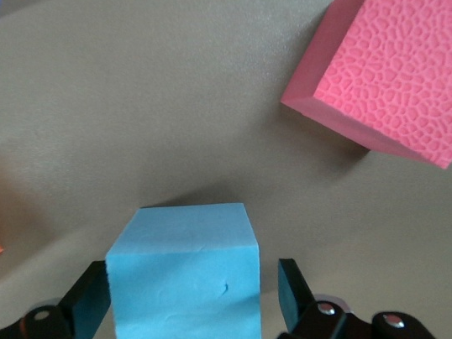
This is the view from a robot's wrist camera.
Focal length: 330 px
Which way would a fan aimed from the red cube at <390, 57> at the blue cube at <183, 276> push the air, left or right as seen by the camera? -> Left.
Seen from the camera, is the motion left or right when the hand shifts sideways from where the red cube at <390, 57> is to where the blue cube at <183, 276> is? -> Left.
